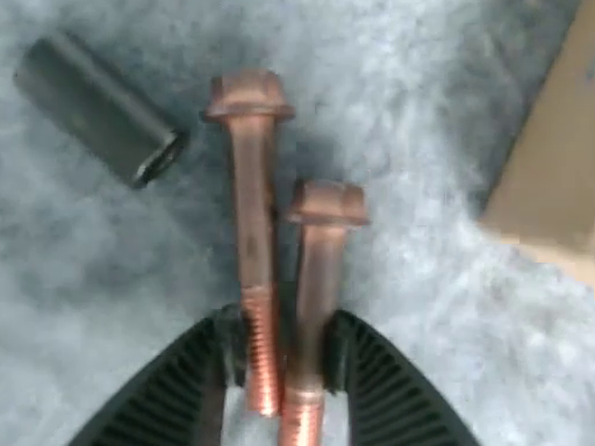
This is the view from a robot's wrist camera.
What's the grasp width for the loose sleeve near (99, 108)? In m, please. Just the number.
0.017
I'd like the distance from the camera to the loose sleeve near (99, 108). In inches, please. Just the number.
4.4
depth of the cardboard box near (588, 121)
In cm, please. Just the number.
9.7
